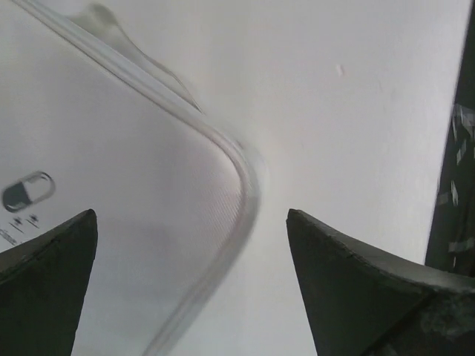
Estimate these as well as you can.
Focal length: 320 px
the pill logo near (31, 189) aperture needed	0.8in
